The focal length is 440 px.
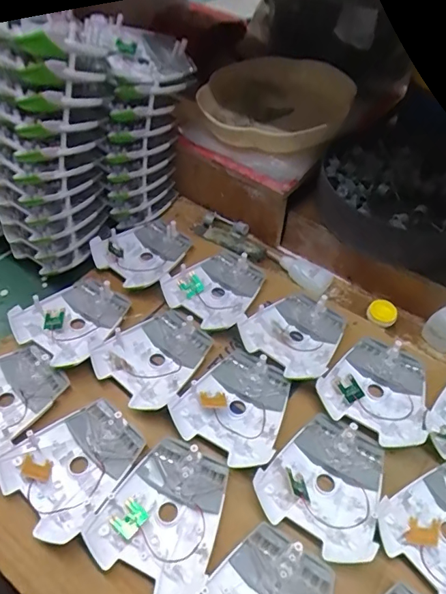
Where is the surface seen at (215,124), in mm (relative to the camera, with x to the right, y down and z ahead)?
(-10, -215, 546)

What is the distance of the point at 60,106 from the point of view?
16.87 inches

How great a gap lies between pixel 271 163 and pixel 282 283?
14.6 centimetres

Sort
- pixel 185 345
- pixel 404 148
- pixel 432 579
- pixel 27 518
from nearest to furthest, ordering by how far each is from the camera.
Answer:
1. pixel 432 579
2. pixel 27 518
3. pixel 185 345
4. pixel 404 148

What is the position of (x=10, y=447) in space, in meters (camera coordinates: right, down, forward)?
(-0.184, 0.131, 0.381)

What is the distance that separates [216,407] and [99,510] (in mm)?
129

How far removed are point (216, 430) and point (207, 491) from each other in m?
0.052

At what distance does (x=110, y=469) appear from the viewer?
0.382 metres

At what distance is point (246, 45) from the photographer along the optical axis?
764 mm

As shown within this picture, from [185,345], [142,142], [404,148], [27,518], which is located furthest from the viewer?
[404,148]

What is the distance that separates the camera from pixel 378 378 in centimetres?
44.5

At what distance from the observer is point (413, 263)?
471 millimetres

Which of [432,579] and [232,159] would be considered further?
[232,159]

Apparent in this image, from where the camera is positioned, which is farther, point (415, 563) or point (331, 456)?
point (331, 456)

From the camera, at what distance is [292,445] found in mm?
395

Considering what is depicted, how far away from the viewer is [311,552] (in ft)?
1.138

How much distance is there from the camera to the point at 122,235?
21.73 inches

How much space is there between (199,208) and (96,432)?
0.344m

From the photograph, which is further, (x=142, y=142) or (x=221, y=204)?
(x=221, y=204)

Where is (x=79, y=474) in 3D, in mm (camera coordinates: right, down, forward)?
(-126, 155, 385)

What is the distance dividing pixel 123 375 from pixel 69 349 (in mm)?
65

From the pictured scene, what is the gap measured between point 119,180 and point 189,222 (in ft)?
0.408

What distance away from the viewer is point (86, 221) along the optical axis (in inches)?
20.61
